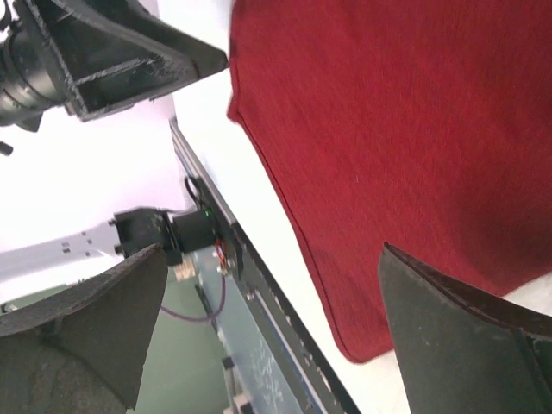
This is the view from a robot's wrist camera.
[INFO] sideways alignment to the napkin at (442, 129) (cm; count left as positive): -6.6
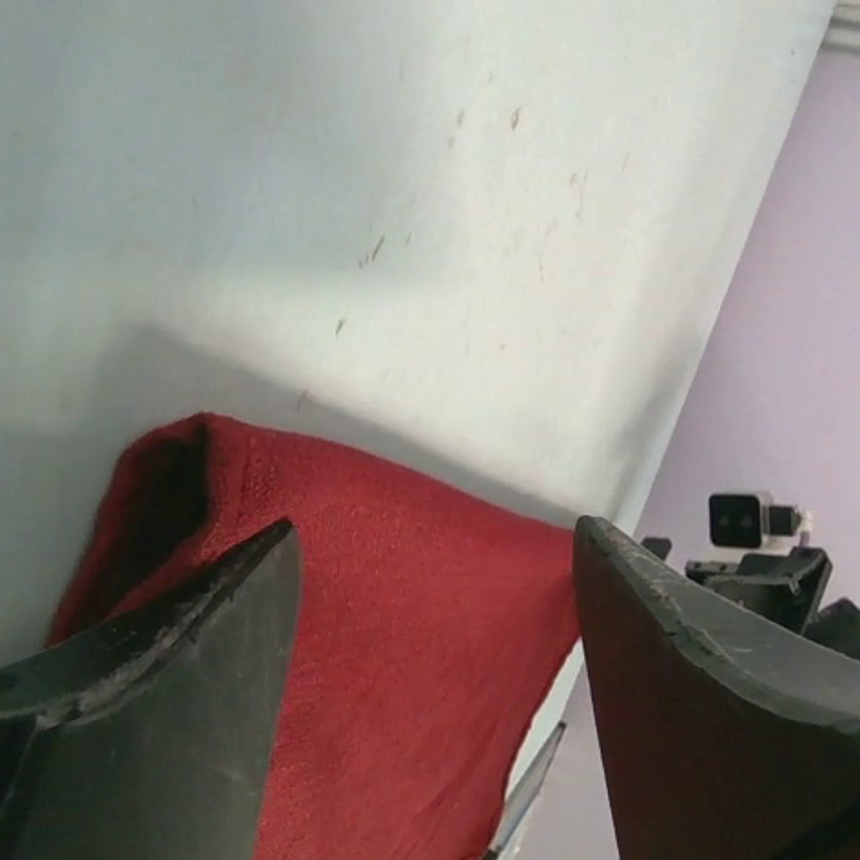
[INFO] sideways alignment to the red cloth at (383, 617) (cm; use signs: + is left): 1.1
